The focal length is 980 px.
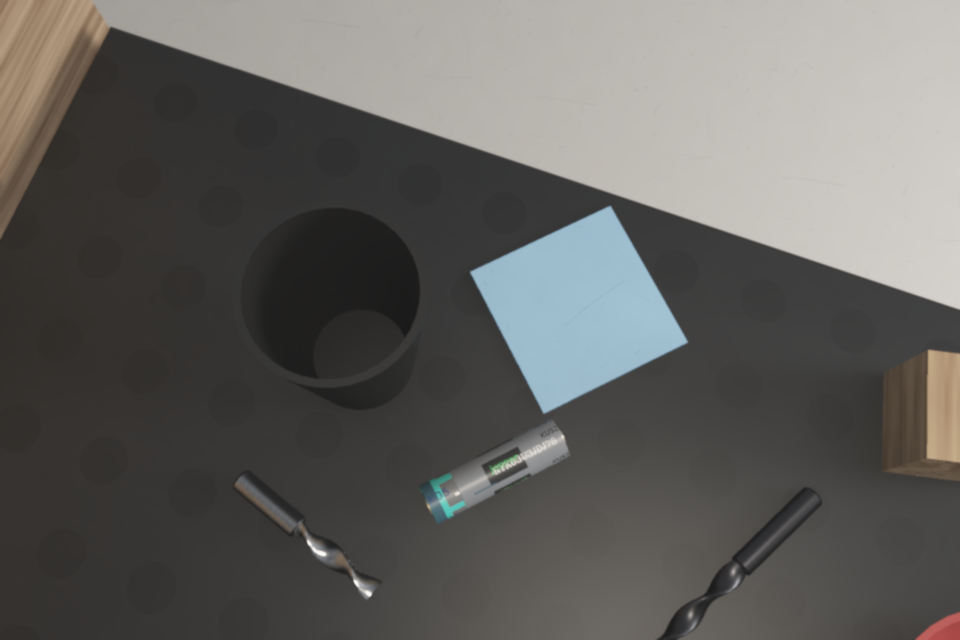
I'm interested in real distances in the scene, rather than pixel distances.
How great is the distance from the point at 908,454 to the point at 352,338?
24.6cm

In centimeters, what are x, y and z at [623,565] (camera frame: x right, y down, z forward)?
(6.3, 10.7, 42.9)

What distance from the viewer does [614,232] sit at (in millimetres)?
467

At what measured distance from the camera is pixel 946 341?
45.7 cm

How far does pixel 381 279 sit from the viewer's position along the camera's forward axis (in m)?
0.414

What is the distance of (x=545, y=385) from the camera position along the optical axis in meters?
0.447

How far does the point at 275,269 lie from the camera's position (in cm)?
37.9

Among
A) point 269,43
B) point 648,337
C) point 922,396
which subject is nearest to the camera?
point 922,396

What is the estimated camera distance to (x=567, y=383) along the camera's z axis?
448mm

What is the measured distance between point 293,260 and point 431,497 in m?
0.116

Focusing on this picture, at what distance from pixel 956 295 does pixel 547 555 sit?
3.758 ft

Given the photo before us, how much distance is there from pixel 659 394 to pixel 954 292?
1095mm

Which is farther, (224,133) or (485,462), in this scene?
(224,133)

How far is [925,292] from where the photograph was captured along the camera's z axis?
4.508 ft

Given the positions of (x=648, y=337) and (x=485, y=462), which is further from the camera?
(x=648, y=337)

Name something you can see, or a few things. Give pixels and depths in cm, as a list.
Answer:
- battery (494, 470): 42.1 cm
- tile (577, 309): 45.7 cm

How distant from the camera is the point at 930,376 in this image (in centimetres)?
40.6

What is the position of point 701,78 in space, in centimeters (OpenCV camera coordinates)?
(32.8, -35.8, 145.9)
